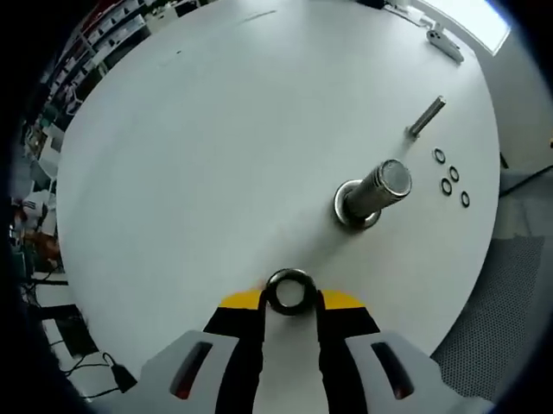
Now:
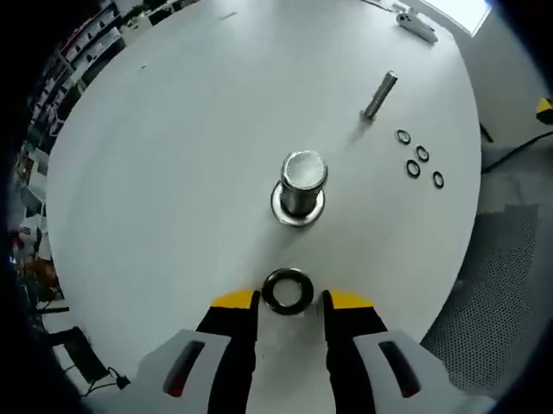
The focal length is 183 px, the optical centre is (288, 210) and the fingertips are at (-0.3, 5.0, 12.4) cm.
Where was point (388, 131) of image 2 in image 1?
[427, 149]
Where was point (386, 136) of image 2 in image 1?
[426, 154]
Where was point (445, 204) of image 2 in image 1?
[467, 223]
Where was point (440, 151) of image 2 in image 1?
[468, 172]
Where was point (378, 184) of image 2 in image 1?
[419, 197]
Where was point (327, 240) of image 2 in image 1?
[362, 247]
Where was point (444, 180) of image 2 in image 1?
[470, 200]
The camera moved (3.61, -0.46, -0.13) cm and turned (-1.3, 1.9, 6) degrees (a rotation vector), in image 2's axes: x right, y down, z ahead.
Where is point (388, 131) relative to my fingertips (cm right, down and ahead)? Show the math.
In image 1: (427, 149)
Lens distortion: too large to triangulate
Depth ≈ 14.7 cm
Right of the camera ≈ 9.7 cm
Down from the camera ≈ -7.7 cm
Offset = (right, down, depth) - fingertips = (9.7, -7.7, 14.7) - (-0.3, 5.0, 12.4) = (10.0, -12.7, 2.3) cm
Is that point where the fingertips would close? no
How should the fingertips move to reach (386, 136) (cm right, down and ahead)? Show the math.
In image 1: (426, 154)
Lens distortion: too large to triangulate
Depth ≈ 14.6 cm
Right of the camera ≈ 9.4 cm
Down from the camera ≈ -7.0 cm
Offset = (right, down, depth) - fingertips = (9.4, -7.0, 14.6) - (-0.3, 5.0, 12.4) = (9.7, -12.0, 2.2) cm
Is that point where the fingertips would close? no
